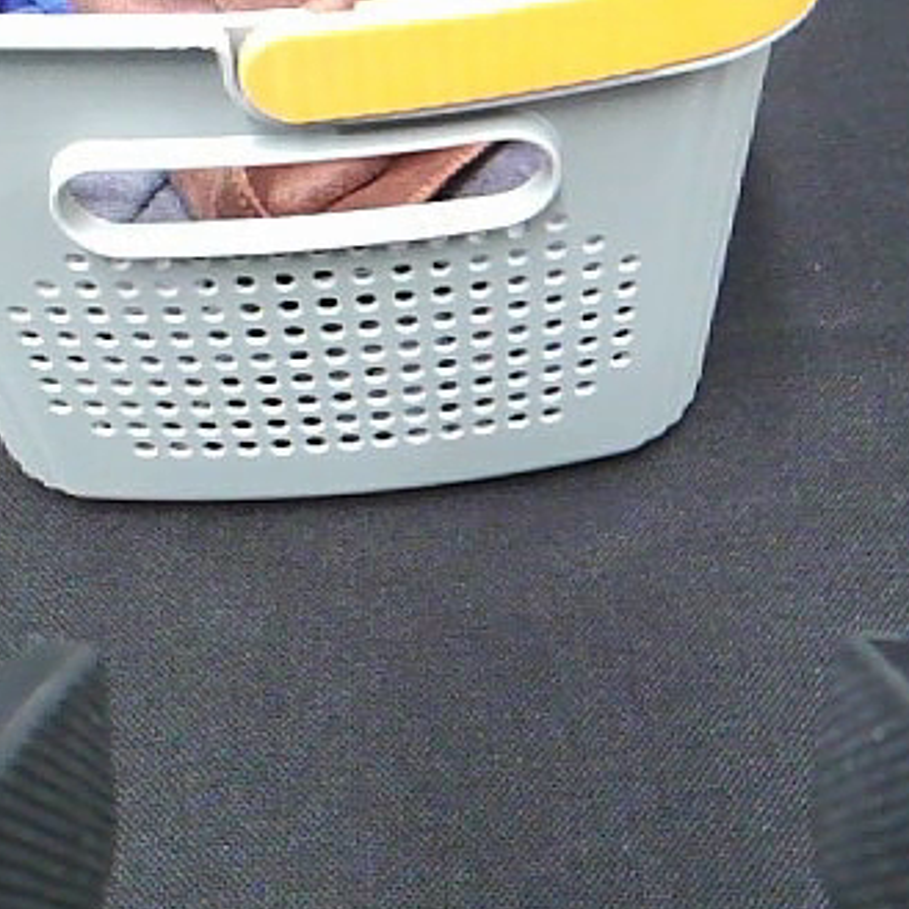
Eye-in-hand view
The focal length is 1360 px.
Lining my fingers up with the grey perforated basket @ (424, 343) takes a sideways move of 0.6 centimeters to the left.
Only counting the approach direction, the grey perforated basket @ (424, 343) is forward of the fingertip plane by 25.7 centimeters.
